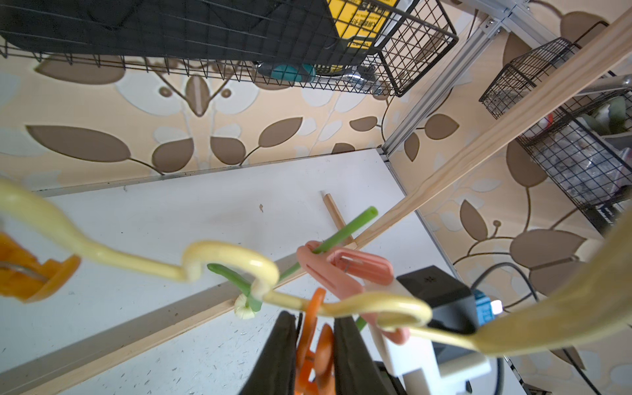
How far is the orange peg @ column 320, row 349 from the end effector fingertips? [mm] about 22 millimetres
